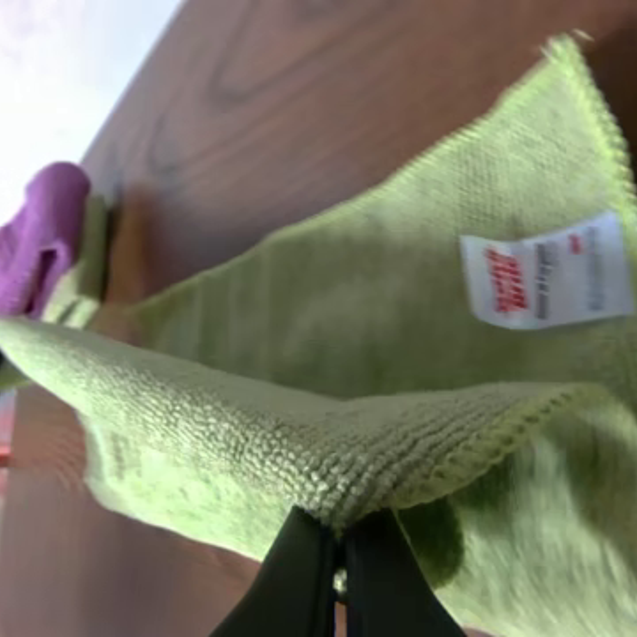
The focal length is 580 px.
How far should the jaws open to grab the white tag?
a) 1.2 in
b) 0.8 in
b
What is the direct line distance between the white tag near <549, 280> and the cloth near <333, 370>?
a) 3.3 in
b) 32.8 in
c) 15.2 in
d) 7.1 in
a
